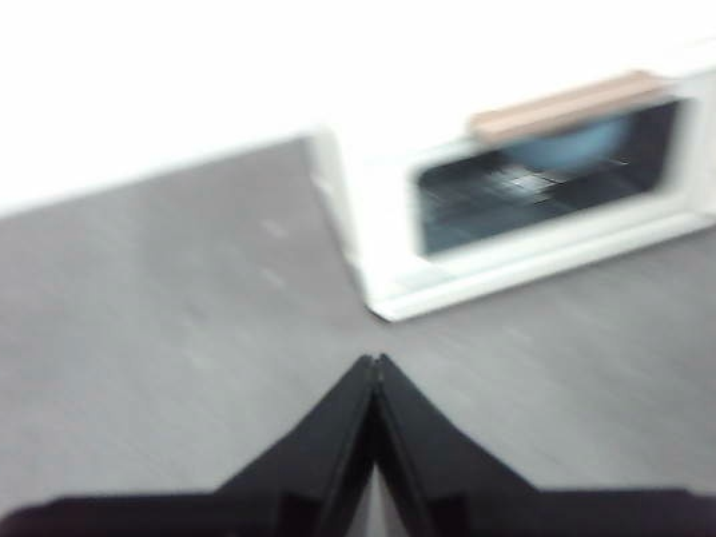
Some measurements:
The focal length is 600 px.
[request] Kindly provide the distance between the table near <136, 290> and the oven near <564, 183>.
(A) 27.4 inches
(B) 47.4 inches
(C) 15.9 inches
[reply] (C) 15.9 inches
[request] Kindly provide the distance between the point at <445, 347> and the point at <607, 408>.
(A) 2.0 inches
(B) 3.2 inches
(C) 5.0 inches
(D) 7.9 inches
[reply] (C) 5.0 inches
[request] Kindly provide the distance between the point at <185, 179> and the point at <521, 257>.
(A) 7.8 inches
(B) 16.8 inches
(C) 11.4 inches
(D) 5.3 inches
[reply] (B) 16.8 inches
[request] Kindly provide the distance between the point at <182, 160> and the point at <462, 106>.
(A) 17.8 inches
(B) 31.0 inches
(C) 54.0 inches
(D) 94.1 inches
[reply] (A) 17.8 inches
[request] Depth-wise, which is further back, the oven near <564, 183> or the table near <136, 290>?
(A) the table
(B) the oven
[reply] (A) the table
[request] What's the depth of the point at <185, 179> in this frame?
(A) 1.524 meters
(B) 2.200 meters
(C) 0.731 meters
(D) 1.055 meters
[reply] (C) 0.731 meters
